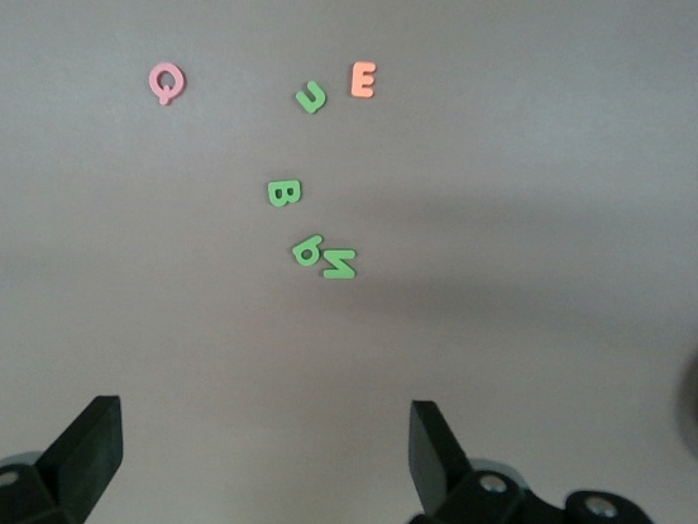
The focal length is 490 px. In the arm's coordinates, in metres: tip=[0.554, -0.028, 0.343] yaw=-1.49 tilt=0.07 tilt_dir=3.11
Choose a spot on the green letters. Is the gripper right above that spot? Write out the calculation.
Green letters: pixel (286, 194)
Spot straight below the gripper: (290, 246)
Gap right in the image ≈ -0.003 m
Gap up in the image ≈ 0.054 m
Image right, in the arm's axes = (cos(yaw), sin(yaw)) = (cos(-1.49), sin(-1.49)) = (0.081, -0.997)
Image up, in the arm's axes = (-sin(yaw), cos(yaw)) = (0.997, 0.081)
Move = gap right × image right + gap up × image up = -0.003 × (0.081, -0.997) + 0.054 × (0.997, 0.081) = (0.054, 0.007) m
New position = tip + move = (0.554, -0.028) + (0.054, 0.007) = (0.608, -0.021) m
Distance to move = √(0.054² + 0.007²) = 0.054 m
Lined up (within 0.02 m)? 0.054 ≥ 0.02, so no
